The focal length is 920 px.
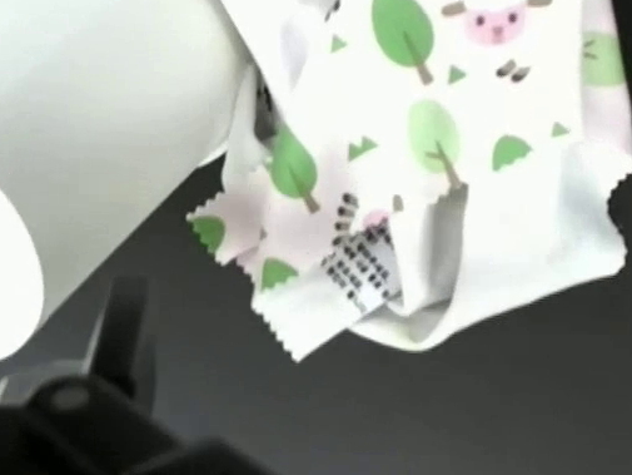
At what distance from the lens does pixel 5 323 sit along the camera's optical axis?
19.5 cm

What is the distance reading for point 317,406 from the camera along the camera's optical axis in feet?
1.10

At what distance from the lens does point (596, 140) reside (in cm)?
23.8

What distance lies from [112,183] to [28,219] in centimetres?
2.7

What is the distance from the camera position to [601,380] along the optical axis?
297mm

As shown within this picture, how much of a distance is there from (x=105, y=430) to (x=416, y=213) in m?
0.15

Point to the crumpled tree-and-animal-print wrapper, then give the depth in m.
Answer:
(429, 54), 0.225 m

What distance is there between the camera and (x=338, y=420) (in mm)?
337

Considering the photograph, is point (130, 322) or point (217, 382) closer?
point (130, 322)

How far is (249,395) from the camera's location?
0.34 metres

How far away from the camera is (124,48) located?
0.722 ft

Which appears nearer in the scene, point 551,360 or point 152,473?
point 152,473

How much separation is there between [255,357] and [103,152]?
0.456 feet

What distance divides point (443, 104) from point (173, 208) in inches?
4.24

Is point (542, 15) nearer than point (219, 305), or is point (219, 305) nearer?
point (542, 15)

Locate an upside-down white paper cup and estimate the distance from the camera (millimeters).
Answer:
(53, 67), 206 millimeters

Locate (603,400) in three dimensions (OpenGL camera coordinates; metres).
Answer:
(0.090, -0.051, -0.301)

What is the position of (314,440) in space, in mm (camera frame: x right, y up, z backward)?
(-1, -76, -346)

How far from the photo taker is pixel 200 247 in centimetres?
30.7
